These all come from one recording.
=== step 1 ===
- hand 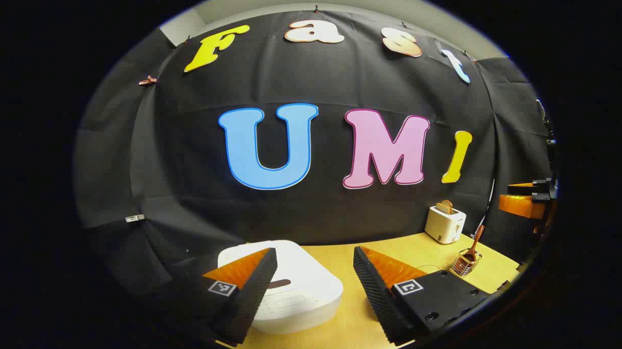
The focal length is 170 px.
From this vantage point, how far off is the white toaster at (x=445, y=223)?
~497 mm

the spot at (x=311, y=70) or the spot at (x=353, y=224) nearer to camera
the spot at (x=311, y=70)

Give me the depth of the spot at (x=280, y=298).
~229 mm

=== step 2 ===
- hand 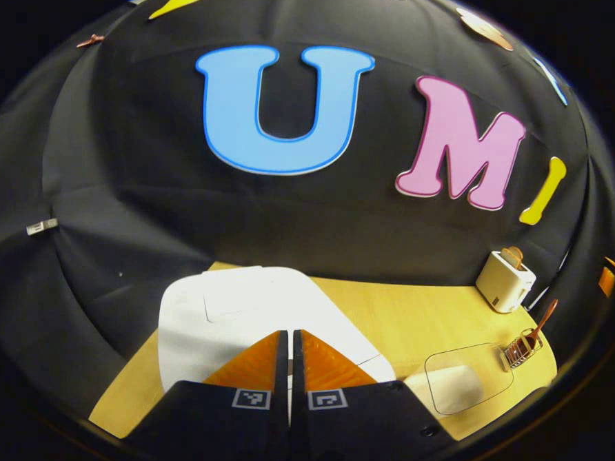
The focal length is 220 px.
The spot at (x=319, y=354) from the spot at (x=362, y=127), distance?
~403 mm

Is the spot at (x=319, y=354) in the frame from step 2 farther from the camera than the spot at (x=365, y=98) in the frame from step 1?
no

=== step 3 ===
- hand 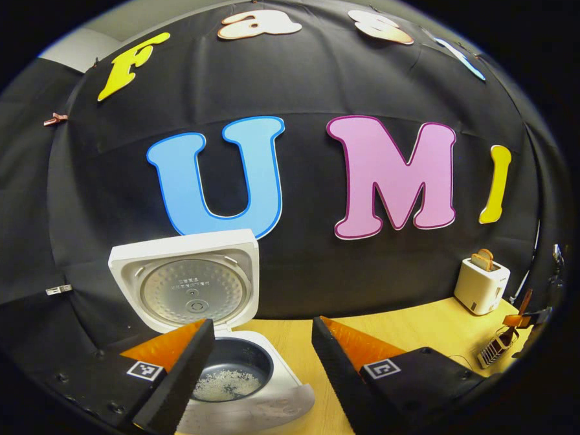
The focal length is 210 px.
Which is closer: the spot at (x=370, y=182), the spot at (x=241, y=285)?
the spot at (x=241, y=285)

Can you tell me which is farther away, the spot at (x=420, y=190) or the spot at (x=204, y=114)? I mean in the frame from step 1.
the spot at (x=420, y=190)

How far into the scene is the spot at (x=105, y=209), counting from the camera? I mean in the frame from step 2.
~423 mm

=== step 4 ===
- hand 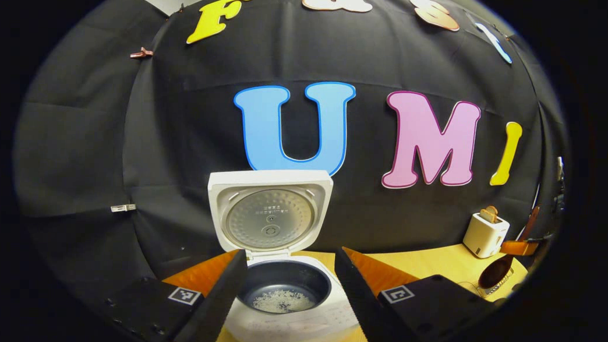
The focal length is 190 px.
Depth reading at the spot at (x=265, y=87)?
~460 mm

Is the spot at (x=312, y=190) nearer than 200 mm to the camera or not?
no

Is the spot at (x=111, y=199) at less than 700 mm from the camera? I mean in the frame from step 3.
yes

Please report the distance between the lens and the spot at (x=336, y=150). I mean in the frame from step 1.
~523 mm

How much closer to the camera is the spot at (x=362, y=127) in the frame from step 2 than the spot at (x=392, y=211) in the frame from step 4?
172 mm

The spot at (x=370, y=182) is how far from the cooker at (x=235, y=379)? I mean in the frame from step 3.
~563 mm

